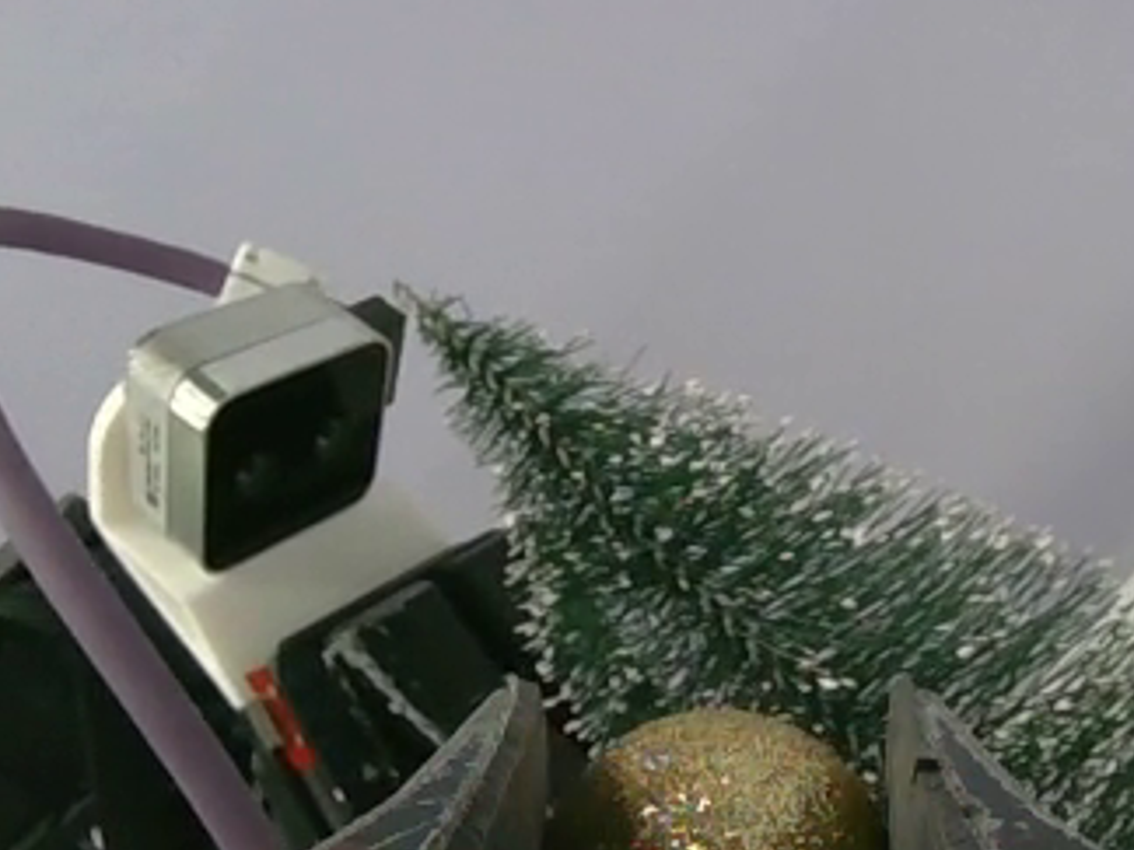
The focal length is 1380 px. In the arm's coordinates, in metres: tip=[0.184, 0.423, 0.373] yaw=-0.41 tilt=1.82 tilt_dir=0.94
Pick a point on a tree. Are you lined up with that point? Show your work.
Tree: pixel (712, 557)
Going straight down, the gripper lands: below the image
Offset right in the image ≈ -0.014 m
Offset up in the image ≈ 0.062 m
Image right, in the arm's axes = (cos(yaw), sin(yaw)) = (cos(-0.41), sin(-0.41)) = (0.917, -0.399)
Image up, in the arm's axes = (-sin(yaw), cos(yaw)) = (0.399, 0.917)
Move = offset right · image right + offset up · image up = -0.014 · (0.917, -0.399) + 0.062 · (0.399, 0.917) = (0.012, 0.062) m
Target = tip + move = (0.184, 0.423) + (0.012, 0.062) = (0.196, 0.485) m
Length of the move = √(0.012² + 0.062²) = 0.063 m
Lined up (within 0.02 m)? 0.063 ≥ 0.02, so no
